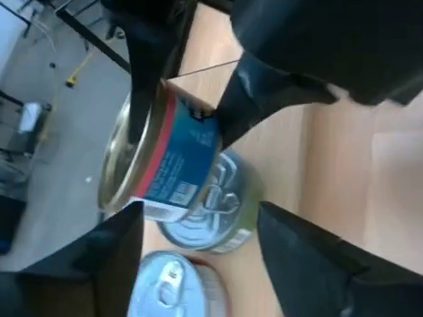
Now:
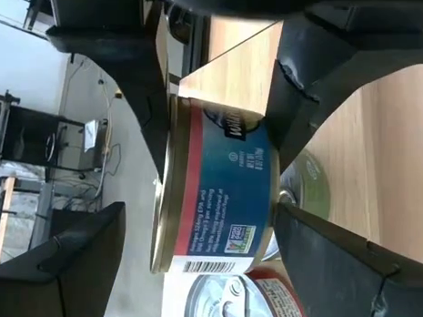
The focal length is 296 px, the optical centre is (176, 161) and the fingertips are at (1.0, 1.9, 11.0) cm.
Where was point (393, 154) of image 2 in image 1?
[315, 176]
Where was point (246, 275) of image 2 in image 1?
[187, 260]
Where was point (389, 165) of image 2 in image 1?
[310, 184]
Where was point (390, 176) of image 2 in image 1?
[309, 193]
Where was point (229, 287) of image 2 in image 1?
[169, 269]
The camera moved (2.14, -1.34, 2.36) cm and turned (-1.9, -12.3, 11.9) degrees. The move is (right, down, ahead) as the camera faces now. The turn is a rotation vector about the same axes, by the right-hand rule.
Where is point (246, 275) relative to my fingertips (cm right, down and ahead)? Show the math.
In image 1: (187, 260)
Lens distortion: small
With the camera's turn undone = (187, 260) rotated by (1.9, 12.3, -11.9) degrees = (271, 242)
Parallax in y = 242 - 275 = -33 px
Pixels from centre = 242 - 161 = 81 px
Depth = (focal length × move down - pixels from centre × move ahead) / parallax = (296 × (-1.34) - 81 × 2.36) / (-33) = (-396.64 - 191.16) / (-33) = -587.8 / (-33) = 17.8 cm
Right of the camera = (x - centre x) × depth / focal length = (246 - 176) × 17.8 / 296 = 4.2 cm
Down from the camera = (y - centre y) × depth / focal length = (275 - 161) × 17.8 / 296 = 6.9 cm
From the fingertips = (right, down, depth) - fingertips = (4.2, 6.9, 17.8) - (1.0, 1.9, 11.0) = (3.2, 5.0, 6.8) cm
If I closed now, would that point be between the fingertips? no
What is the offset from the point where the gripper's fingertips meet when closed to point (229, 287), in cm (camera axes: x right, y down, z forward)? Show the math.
In image 1: (169, 269)
Lens distortion: small
With the camera's turn undone = (169, 269) rotated by (1.9, 12.3, -11.9) degrees = (255, 253)
Parallax in y = 253 - 287 = -34 px
Pixels from centre = 253 - 161 = 92 px
Depth = (focal length × move down - pixels from centre × move ahead) / parallax = (296 × (-1.34) - 92 × 2.36) / (-34) = (-396.64 - 217.12) / (-34) = -613.76 / (-34) = 18.1 cm
Right of the camera = (x - centre x) × depth / focal length = (229 - 176) × 18.1 / 296 = 3.2 cm
Down from the camera = (y - centre y) × depth / focal length = (287 - 161) × 18.1 / 296 = 7.7 cm
From the fingertips = (right, down, depth) - fingertips = (3.2, 7.7, 18.1) - (1.0, 1.9, 11.0) = (2.2, 5.8, 7.1) cm
If I closed now, would that point be between the fingertips? no
